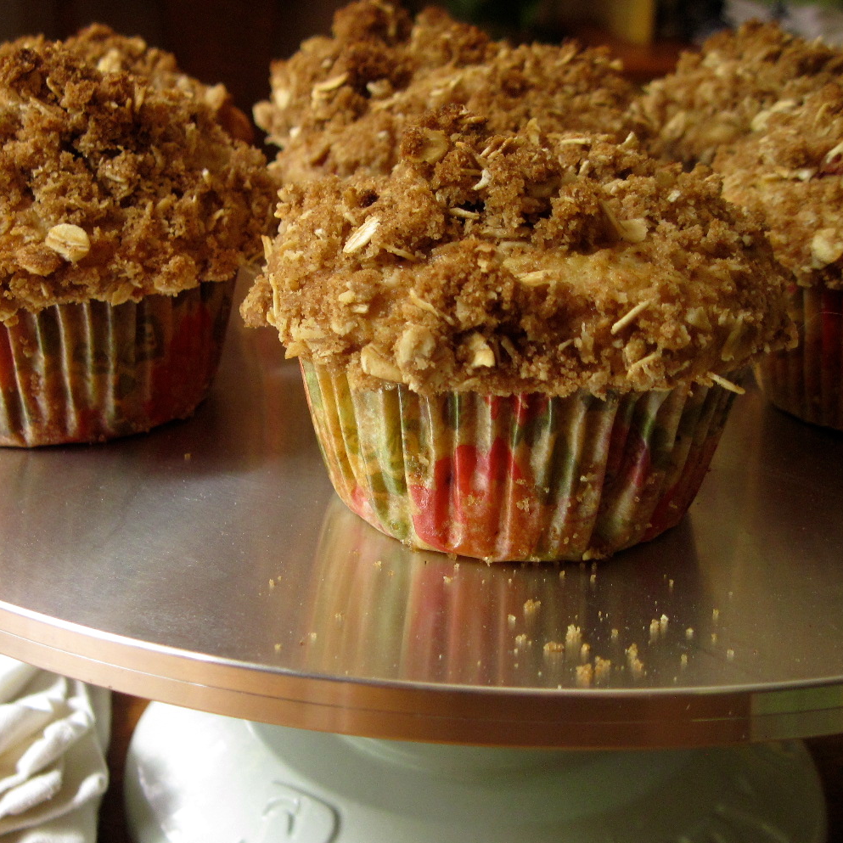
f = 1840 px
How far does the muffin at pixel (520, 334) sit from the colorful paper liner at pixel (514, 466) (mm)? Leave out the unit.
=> 23
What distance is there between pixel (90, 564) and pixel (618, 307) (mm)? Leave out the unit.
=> 89
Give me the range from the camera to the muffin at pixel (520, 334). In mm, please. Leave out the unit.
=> 268
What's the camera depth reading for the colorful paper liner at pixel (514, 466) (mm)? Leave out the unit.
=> 282
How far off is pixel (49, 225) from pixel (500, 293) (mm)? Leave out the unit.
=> 82
